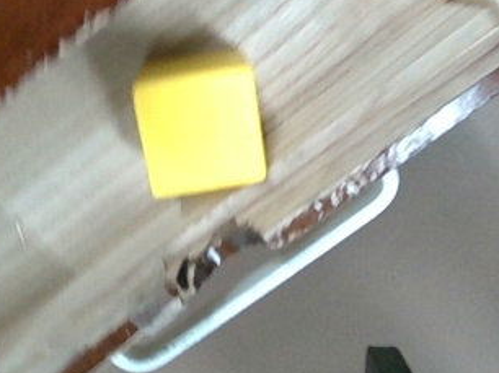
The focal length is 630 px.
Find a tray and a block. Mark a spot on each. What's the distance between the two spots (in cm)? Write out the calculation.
Tray: pixel (344, 5), depth ≈ 29.7 cm
Block: pixel (199, 126), depth ≈ 25.7 cm
Gap in the image plane ≈ 8.8 cm
Depth gap = 29.7 − 25.7 = 4.0 cm
Straight-line distance = √(gap in the image plane² + depth gap²) = √(8.8² + 4.0²) = 9.7 cm
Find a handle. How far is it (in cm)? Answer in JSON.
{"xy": [263, 289], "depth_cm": 30.5}
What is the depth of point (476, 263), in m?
0.47
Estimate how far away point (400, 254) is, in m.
0.46
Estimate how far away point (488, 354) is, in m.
0.49
